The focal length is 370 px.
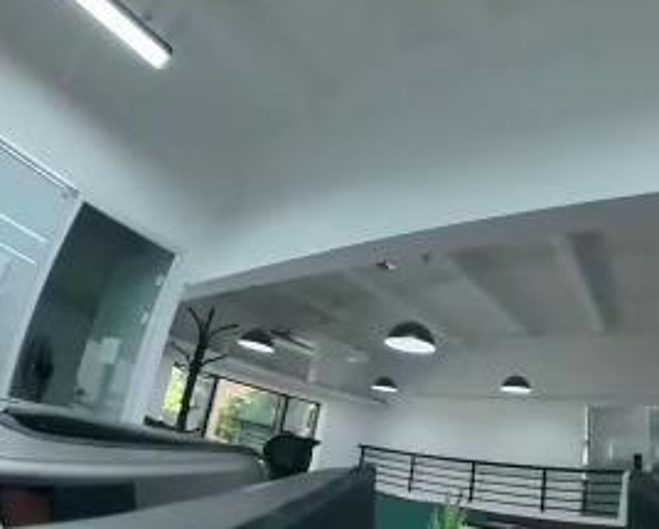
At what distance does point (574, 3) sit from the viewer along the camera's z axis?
1.71 m

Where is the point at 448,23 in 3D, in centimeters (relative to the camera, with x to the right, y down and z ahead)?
(68.5, -169.0, 228.9)

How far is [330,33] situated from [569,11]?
1711mm

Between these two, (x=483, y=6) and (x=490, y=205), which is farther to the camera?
(x=483, y=6)

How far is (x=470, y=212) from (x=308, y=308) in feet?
20.46

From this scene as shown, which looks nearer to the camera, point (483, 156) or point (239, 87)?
point (483, 156)

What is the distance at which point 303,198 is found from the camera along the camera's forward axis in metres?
2.78

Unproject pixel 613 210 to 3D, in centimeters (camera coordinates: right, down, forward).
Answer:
(107.0, -24.3, 115.1)

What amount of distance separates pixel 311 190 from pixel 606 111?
1.97 m

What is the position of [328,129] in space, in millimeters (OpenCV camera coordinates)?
(-49, -1085, 3069)

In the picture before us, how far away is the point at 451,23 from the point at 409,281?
12.597 feet

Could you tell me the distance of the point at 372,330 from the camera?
760.5cm

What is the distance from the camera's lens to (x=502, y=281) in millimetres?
5047

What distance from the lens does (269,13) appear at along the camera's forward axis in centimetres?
274.4

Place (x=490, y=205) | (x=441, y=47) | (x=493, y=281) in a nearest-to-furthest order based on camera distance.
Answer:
(x=490, y=205) → (x=441, y=47) → (x=493, y=281)

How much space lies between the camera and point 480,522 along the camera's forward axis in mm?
886

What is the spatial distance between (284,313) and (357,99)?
526.1 centimetres

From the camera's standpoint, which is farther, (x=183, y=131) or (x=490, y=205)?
(x=183, y=131)

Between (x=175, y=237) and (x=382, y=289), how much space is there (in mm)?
3285

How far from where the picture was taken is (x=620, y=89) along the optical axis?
4.270 ft

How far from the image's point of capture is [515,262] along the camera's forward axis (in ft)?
14.74

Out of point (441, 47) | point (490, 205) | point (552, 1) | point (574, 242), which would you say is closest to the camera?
point (490, 205)

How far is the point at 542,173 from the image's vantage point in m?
1.41
